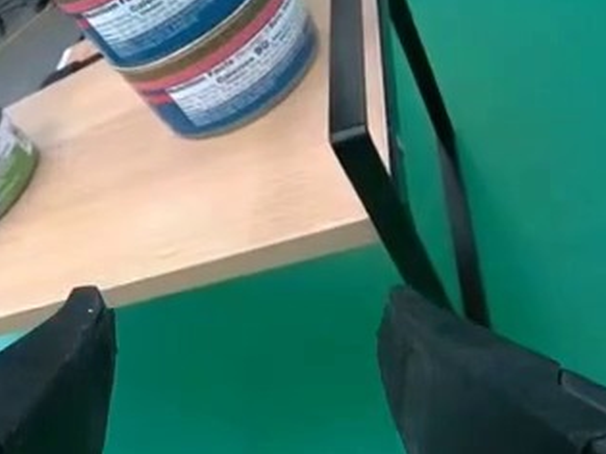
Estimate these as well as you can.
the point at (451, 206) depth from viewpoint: 39.2 cm
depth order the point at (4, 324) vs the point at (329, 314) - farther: the point at (329, 314)
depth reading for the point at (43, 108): 39.1 cm
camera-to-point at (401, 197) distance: 19.2 cm
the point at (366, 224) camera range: 20.0 cm
